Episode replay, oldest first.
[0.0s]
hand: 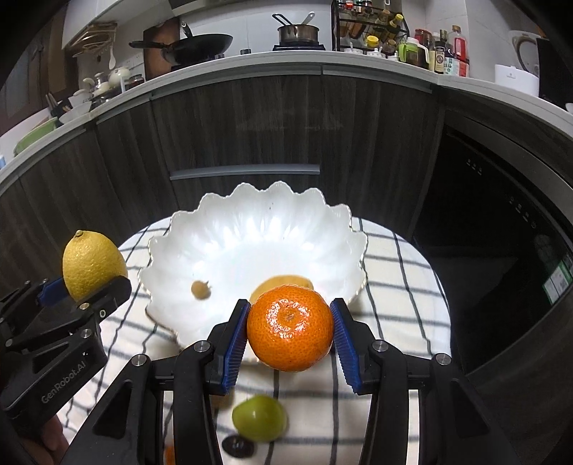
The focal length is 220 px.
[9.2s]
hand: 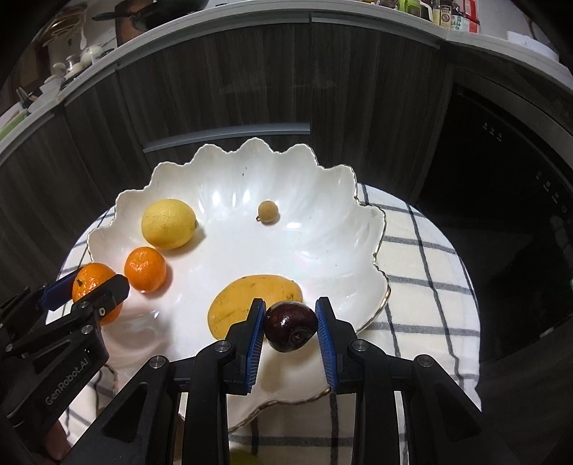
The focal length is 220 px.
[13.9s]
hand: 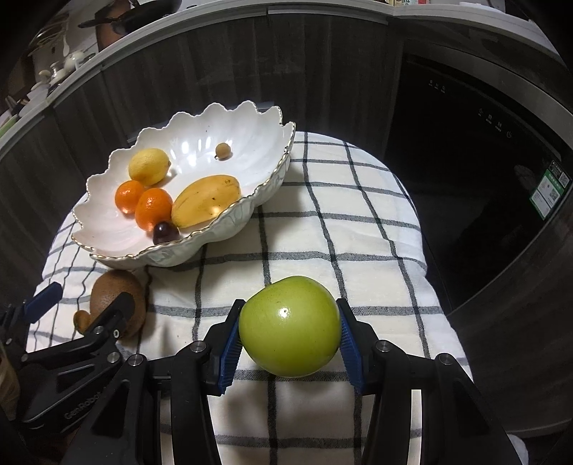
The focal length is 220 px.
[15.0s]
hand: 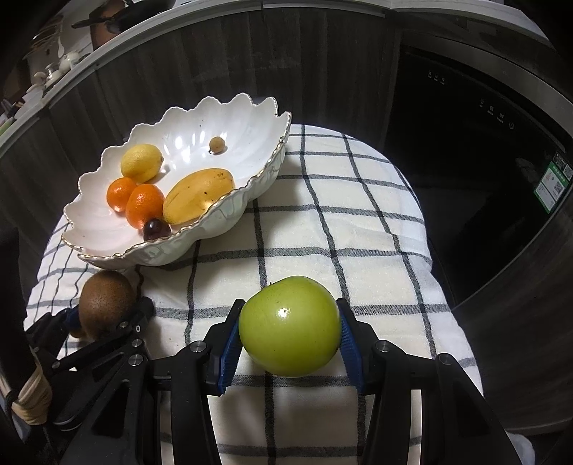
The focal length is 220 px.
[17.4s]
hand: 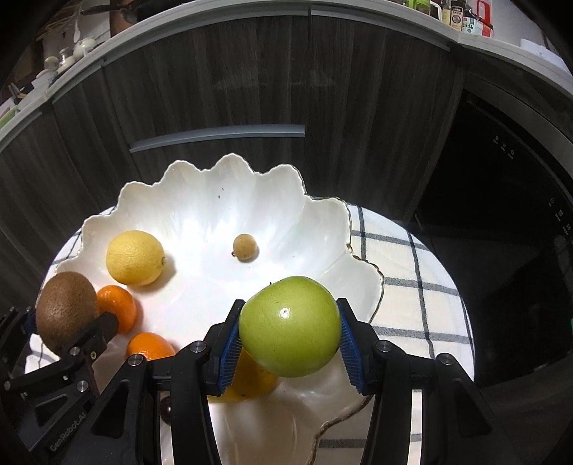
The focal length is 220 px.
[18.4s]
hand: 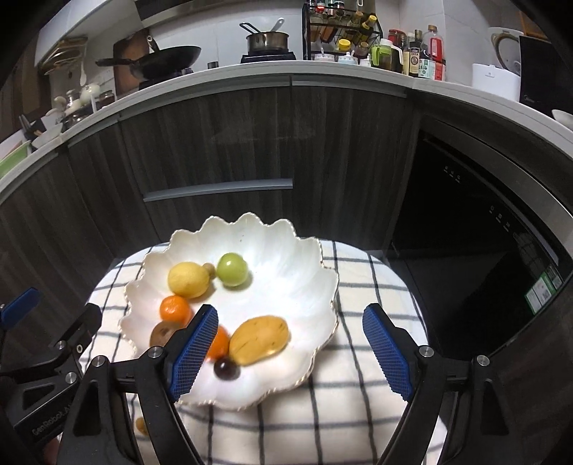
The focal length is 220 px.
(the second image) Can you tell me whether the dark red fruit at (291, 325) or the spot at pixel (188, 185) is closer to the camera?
The dark red fruit at (291, 325) is nearer the lens.
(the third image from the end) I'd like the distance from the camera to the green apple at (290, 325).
82 millimetres, roughly.
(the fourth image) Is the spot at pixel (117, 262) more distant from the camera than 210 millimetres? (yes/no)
no
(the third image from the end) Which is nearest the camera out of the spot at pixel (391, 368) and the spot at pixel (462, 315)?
The spot at pixel (391, 368) is nearer the lens.
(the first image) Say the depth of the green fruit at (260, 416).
That's 140 millimetres.
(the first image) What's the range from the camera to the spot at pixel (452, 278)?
Maybe 535 millimetres.
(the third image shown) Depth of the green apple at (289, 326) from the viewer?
Maybe 82 millimetres.
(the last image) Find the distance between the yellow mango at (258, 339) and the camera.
About 228 millimetres from the camera.
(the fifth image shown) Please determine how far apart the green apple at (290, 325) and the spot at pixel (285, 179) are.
Roughly 143 millimetres in a straight line.
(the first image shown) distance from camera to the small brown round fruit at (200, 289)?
The camera is 264 millimetres from the small brown round fruit at (200, 289).
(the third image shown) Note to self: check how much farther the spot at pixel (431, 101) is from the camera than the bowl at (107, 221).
Approximately 174 millimetres.
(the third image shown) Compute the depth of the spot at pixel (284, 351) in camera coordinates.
The depth is 80 millimetres.
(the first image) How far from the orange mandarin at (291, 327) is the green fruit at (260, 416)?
Approximately 117 millimetres.
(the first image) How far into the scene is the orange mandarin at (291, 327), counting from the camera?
93 millimetres from the camera.
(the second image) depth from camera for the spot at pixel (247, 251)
Approximately 225 millimetres.
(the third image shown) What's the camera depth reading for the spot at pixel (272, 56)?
About 473 millimetres.
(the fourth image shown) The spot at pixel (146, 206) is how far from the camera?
Estimated at 176 millimetres.
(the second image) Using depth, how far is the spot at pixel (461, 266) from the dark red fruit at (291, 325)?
I get 231 millimetres.
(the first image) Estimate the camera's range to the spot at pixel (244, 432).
Around 135 millimetres.
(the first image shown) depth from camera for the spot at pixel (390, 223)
Somewhere near 833 millimetres.
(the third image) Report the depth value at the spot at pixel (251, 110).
268 millimetres, roughly.
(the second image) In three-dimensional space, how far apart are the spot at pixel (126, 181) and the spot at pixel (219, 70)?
I'd say 608 millimetres.
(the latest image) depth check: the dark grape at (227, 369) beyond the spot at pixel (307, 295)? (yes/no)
no
